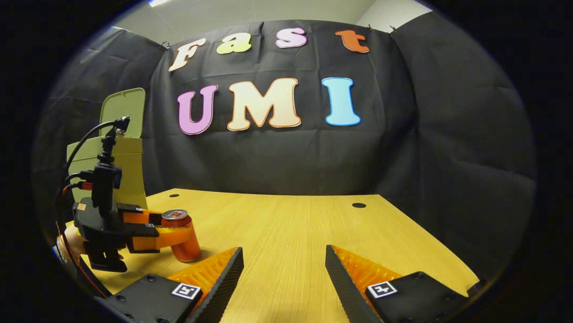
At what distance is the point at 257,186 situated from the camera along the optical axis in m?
0.844

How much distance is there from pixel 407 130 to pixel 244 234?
91.6cm

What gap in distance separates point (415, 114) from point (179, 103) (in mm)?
1373

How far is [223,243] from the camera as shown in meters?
0.327

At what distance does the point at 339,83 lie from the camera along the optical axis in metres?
0.778

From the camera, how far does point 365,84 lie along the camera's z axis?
761mm

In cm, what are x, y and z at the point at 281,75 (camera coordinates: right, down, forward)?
(-2.2, -51.8, 81.6)

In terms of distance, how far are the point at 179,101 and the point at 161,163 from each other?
464 mm

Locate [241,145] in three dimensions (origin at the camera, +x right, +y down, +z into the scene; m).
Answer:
(-0.223, -0.095, 0.844)

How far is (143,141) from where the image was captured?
83.0 centimetres

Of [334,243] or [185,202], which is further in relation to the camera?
[185,202]

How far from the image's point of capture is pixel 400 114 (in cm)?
74.2

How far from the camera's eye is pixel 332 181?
79.7cm

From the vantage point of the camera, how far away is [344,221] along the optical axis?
45.7 cm

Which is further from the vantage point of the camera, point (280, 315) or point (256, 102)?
point (256, 102)

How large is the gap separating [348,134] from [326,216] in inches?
18.49

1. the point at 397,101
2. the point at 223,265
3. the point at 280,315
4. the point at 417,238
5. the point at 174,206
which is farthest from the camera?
the point at 397,101

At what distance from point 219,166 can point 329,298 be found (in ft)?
2.749

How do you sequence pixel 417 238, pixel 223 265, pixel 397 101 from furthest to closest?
pixel 397 101 > pixel 417 238 > pixel 223 265

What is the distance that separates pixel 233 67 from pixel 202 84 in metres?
0.219

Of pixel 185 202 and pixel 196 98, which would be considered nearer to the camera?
pixel 185 202

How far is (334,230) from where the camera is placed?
40.2 centimetres

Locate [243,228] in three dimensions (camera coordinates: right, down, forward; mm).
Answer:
(-115, 199, 419)
